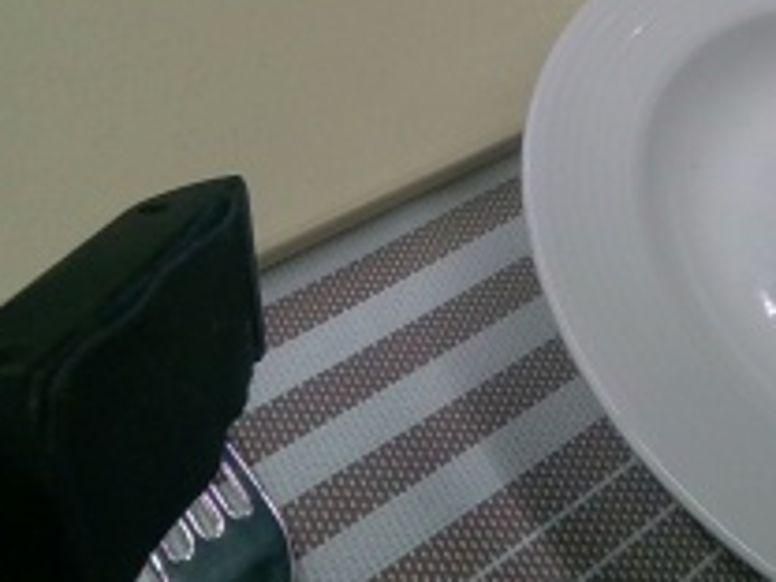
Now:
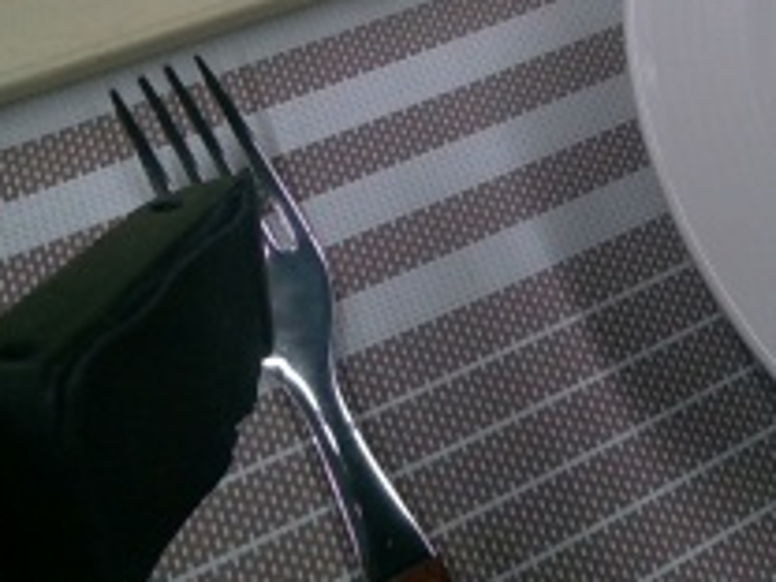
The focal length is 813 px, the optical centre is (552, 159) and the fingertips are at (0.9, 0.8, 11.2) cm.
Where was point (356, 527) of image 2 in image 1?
out of view
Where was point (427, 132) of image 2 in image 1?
[369, 377]
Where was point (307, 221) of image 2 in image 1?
[260, 484]
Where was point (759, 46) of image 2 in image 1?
[653, 243]
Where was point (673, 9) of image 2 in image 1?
[571, 220]
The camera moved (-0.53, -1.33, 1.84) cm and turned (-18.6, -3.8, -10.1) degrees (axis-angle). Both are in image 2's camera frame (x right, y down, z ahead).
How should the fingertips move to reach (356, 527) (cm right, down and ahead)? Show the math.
Match in image 1: out of view, so can't triangulate
Depth ≈ 15.4 cm
Right of the camera = (x - centre x) × depth / focal length = (356 - 552) × 15.4 / 813 = -3.7 cm
Down from the camera = (y - centre y) × depth / focal length = (527 - 159) × 15.4 / 813 = 7.0 cm
Offset = (right, down, depth) - fingertips = (-3.7, 7.0, 15.4) - (0.9, 0.8, 11.2) = (-4.6, 6.2, 4.2) cm
Between the fingers? no
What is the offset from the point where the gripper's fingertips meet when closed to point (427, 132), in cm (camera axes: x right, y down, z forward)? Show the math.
Match in image 1: (369, 377)
Lens distortion: small
With the camera's turn undone = (369, 377) rotated by (18.6, 3.8, 10.1) degrees = (418, 79)
Shift in y = 79 - 132 = -53 px
Pixels from centre = 79 - 159 = -80 px
Depth = (focal length × move down - pixels from centre × move ahead) / shift = (813 × (-1.33) - (-80) × 1.84) / (-53) = (-1081.29 - (-147.2)) / (-53) = -934.09 / (-53) = 17.6 cm
Right of the camera = (x - centre x) × depth / focal length = (427 - 552) × 17.6 / 813 = -2.7 cm
Down from the camera = (y - centre y) × depth / focal length = (132 - 159) × 17.6 / 813 = -0.6 cm
Offset = (right, down, depth) - fingertips = (-2.7, -0.6, 17.6) - (0.9, 0.8, 11.2) = (-3.6, -1.4, 6.4) cm
Between the fingers? no
